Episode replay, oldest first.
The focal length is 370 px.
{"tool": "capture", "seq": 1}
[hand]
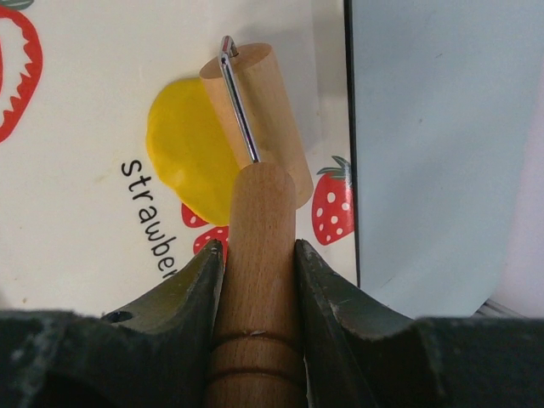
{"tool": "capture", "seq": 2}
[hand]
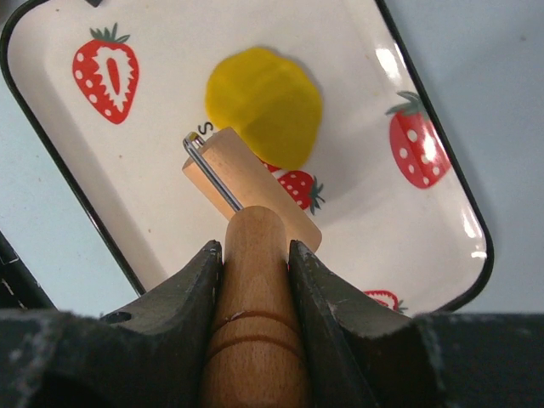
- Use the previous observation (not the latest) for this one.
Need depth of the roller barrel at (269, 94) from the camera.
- 180 mm.
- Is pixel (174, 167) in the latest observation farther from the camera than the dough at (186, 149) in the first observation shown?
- Yes.
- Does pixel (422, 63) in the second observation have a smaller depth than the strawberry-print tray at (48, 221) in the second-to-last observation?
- No.
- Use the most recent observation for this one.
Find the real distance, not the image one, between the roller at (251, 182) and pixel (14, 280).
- 200 mm.
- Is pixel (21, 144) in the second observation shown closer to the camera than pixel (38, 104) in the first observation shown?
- No.
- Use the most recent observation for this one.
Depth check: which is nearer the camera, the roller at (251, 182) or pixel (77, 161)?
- The roller at (251, 182).
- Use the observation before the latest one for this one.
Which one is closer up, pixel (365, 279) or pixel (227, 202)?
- Pixel (227, 202).
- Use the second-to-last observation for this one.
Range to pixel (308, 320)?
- 103 mm.
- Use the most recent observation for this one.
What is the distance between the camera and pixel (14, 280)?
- 264 mm.
